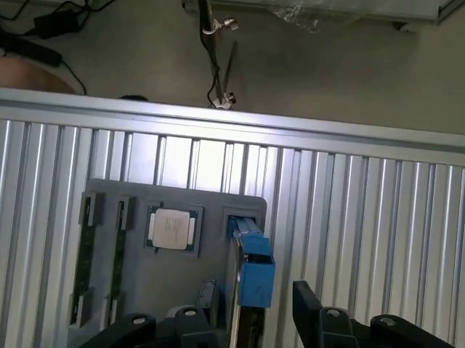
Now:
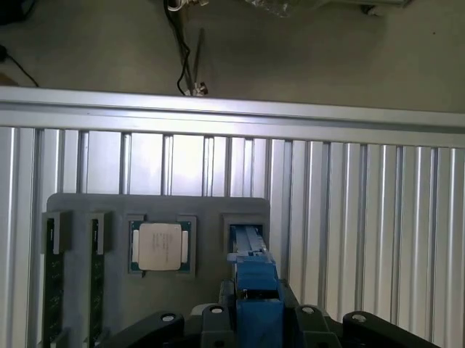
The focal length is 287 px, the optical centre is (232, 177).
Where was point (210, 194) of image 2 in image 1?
[227, 191]
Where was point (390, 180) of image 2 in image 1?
[388, 191]
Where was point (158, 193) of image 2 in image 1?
[182, 187]
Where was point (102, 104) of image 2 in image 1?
[145, 112]
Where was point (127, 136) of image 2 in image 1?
[163, 139]
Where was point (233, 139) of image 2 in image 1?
[250, 146]
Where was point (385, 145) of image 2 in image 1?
[385, 159]
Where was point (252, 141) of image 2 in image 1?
[266, 149]
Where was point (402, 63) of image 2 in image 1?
[433, 80]
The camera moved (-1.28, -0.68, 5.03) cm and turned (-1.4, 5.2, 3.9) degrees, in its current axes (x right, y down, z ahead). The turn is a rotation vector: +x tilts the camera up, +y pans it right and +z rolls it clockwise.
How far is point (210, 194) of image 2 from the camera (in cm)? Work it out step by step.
In image 1: (227, 191)
Lens distortion: small
Without the rotation = (227, 191) rotated by (1.4, -5.2, -3.9) degrees = (202, 185)
Parallax in y = 185 − 194 = -9 px, too small to triangulate
Depth ≈ 27.7 cm
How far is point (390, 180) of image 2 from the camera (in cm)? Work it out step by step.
In image 1: (388, 191)
Lens distortion: small
Without the rotation = (388, 191) rotated by (1.4, -5.2, -3.9) degrees = (356, 174)
Parallax in x = 356 − 390 = -34 px
Pixels from centre = 356 − 232 = 124 px
Depth = (focal length × move right − pixels from centre × move ahead) ÷ parallax = (287 × (-1.28) − 124 × 5.03) ÷ (-34) = (-367.36 − 623.72) ÷ (-34) = -991.08 ÷ (-34) = 29.1 cm
